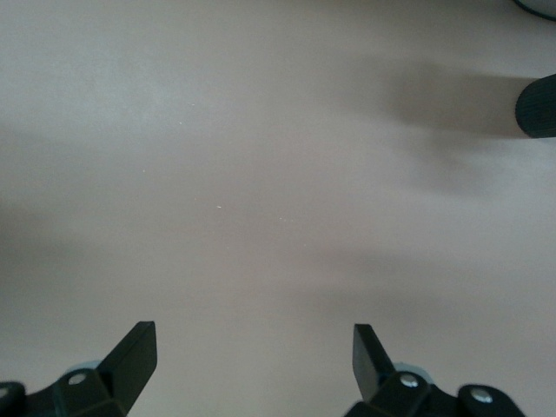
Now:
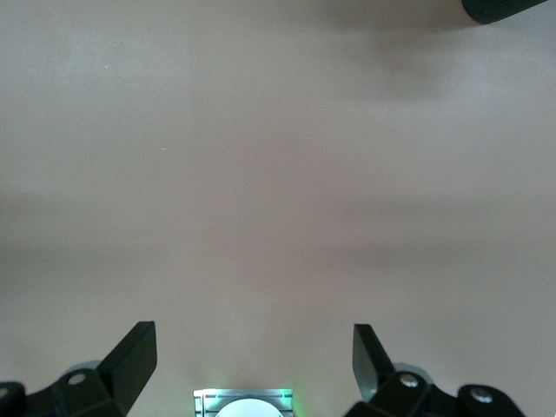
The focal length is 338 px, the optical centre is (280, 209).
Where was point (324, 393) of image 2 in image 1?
out of view
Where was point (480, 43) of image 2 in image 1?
[529, 153]
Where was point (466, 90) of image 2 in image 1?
[512, 194]
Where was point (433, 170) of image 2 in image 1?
[473, 263]
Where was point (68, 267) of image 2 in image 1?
[94, 310]
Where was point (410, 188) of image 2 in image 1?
[450, 277]
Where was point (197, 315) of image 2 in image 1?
[217, 379]
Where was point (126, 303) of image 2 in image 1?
hidden
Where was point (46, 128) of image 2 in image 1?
[108, 170]
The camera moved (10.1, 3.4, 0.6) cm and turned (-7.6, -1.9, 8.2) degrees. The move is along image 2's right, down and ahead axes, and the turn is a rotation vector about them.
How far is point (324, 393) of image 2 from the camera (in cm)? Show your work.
Same point in image 1: out of view, so can't triangulate
Depth ≈ 67.9 cm
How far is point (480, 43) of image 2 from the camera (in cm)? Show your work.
Same point in image 1: (529, 153)
Lens distortion: small
Corrected for the turn = (529, 153) rotated by (7.6, 1.9, -8.2) degrees = (542, 65)
Shift in x = 542 - 480 = 62 px
Pixels from centre = 542 - 280 = 262 px
Depth = (focal length * move right - pixels from centre * move ahead) / shift = (338 * 10.1 - 262 * 0.6) / 62 = (3413.8 - 157.2) / 62 = 3256.6 / 62 = 52.5 cm
